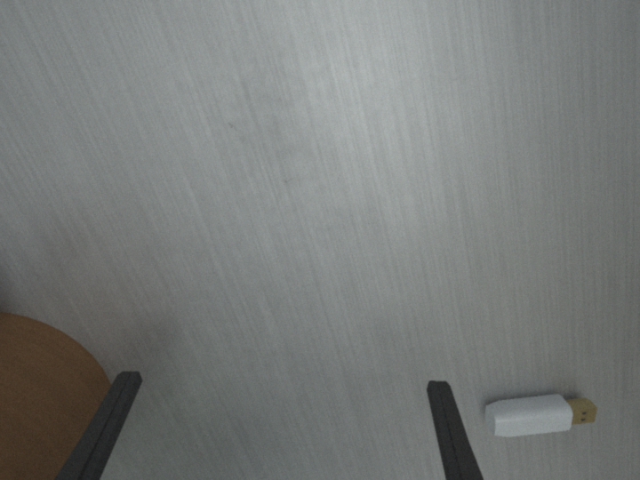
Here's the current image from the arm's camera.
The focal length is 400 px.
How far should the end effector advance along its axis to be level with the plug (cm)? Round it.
About 2 centimeters along the axis.
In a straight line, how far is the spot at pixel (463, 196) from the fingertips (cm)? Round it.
approx 9 centimeters
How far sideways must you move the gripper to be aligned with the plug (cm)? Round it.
Around 10 centimeters to the right.
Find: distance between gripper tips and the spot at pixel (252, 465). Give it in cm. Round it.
Close to 9 centimeters.
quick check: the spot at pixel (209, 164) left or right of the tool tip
Easy: left.
